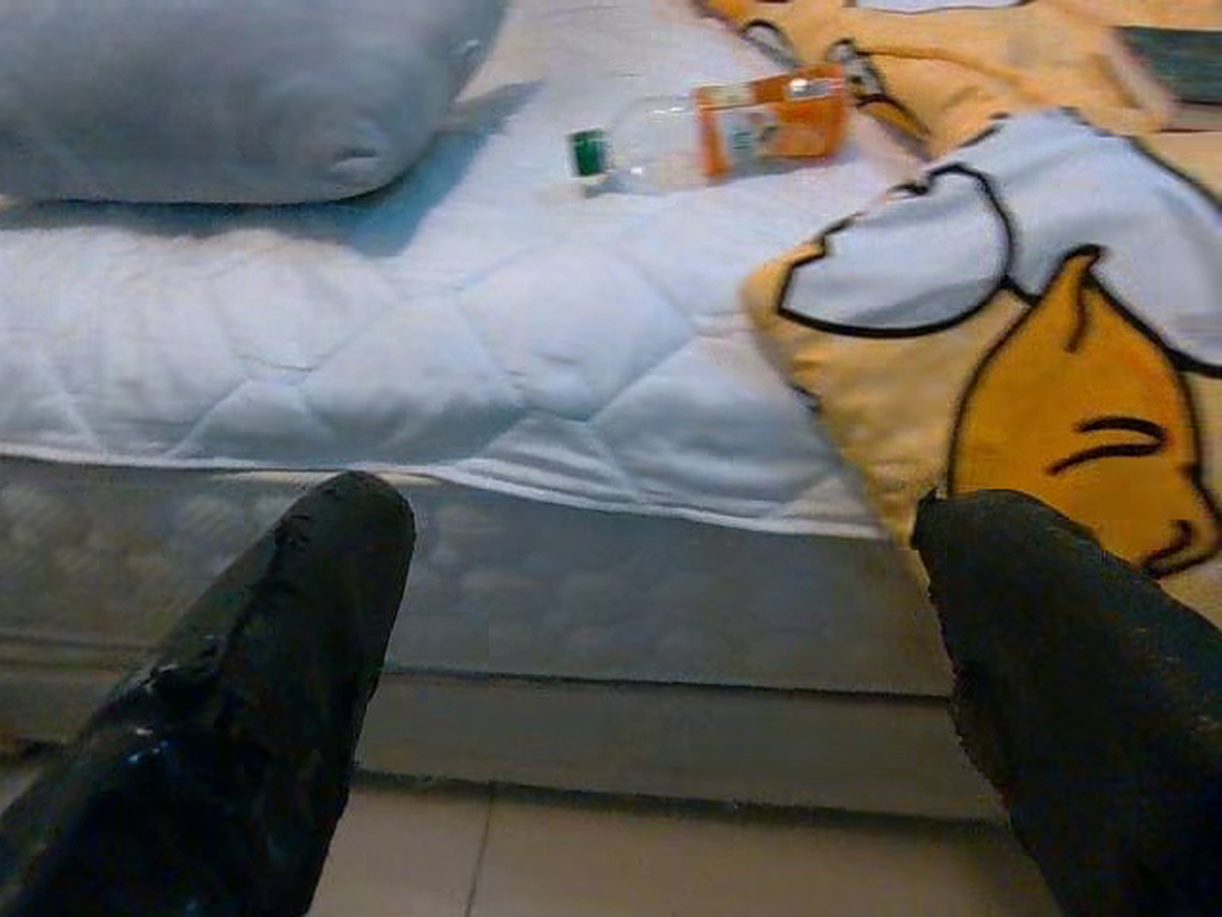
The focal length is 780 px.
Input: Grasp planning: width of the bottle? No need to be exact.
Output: 5 centimetres
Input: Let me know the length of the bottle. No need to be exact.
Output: 17 centimetres
